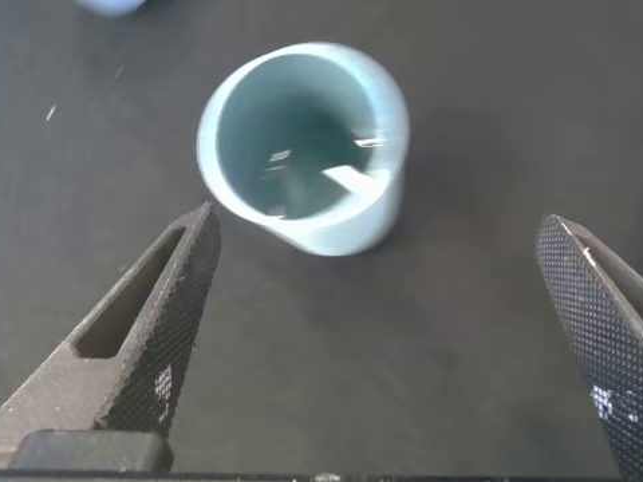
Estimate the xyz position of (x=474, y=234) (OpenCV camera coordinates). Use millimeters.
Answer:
(87, -3, 242)

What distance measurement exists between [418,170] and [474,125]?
1.67 inches

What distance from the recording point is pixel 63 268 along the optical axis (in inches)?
11.28

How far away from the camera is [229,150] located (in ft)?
0.59

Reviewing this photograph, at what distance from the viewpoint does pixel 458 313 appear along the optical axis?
0.24 m

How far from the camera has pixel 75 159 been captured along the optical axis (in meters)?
0.30

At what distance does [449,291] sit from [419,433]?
7.9 cm

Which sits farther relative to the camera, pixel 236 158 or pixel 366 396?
pixel 366 396

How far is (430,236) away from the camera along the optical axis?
0.808 feet

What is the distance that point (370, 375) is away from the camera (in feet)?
0.79

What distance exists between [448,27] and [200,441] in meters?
0.29

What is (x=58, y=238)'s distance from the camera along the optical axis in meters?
0.29

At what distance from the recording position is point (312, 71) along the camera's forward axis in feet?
0.59

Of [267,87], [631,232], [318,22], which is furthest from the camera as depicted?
[318,22]

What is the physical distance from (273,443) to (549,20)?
0.967ft

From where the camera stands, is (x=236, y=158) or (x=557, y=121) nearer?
(x=236, y=158)

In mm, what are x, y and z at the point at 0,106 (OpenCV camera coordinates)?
(-226, -95, 320)

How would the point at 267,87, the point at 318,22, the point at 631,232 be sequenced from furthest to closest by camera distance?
the point at 318,22 > the point at 631,232 > the point at 267,87

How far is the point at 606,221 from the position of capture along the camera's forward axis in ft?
0.75

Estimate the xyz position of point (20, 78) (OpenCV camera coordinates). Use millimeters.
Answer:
(-213, -116, 321)

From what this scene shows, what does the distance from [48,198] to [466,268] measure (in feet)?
0.89

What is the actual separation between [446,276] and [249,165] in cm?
12.4

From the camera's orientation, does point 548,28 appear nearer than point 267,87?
No
